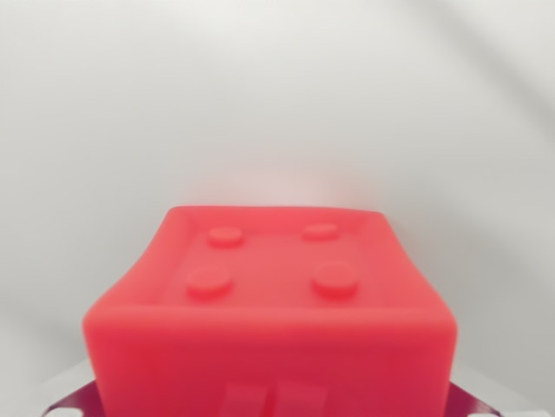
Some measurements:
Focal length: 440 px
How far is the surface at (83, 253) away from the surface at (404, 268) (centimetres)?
8.0 centimetres
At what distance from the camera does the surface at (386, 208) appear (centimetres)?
Approximately 11.0 centimetres.
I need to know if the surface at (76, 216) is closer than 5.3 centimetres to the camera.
No.
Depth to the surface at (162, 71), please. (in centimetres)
Maybe 10.0 centimetres.
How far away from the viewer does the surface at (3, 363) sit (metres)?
The depth is 0.121 metres.
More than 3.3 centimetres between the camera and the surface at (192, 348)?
Yes.
